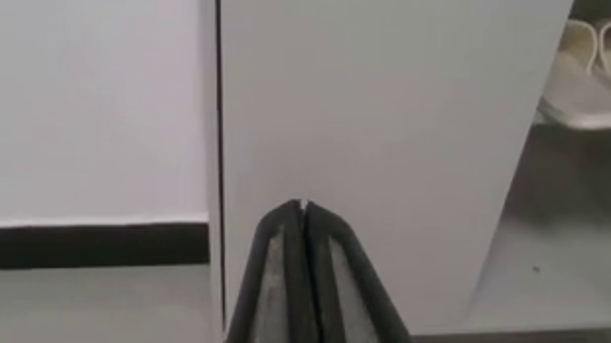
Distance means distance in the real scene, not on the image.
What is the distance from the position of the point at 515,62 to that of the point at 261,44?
157 mm

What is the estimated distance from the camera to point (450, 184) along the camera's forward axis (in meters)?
0.461

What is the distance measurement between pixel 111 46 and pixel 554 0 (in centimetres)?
38.8

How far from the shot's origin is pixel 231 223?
0.450 meters

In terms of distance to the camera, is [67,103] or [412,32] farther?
[67,103]

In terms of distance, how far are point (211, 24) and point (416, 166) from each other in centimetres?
17.1

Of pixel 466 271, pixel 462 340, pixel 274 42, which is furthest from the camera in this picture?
pixel 462 340

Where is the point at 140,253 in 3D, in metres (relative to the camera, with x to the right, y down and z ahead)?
(-0.194, 0.096, 0.730)

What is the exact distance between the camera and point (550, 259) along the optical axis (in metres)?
0.633

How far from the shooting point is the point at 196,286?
0.722 m

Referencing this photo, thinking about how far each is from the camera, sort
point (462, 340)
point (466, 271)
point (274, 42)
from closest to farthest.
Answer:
point (274, 42) → point (466, 271) → point (462, 340)

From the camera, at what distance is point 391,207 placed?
18.29 inches

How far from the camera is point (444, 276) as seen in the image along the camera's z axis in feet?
1.689

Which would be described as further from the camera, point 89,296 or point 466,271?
point 89,296

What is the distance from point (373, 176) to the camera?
44.7cm

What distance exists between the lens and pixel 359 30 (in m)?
0.386

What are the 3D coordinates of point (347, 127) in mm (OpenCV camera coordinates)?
(26, -27, 421)

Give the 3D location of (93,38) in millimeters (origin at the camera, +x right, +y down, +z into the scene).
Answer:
(-199, -123, 597)

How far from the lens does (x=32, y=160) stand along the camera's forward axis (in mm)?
652

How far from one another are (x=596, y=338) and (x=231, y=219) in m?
0.466

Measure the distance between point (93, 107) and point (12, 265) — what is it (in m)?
0.224

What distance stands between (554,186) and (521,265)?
12.9 centimetres

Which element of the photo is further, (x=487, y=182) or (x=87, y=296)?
(x=87, y=296)
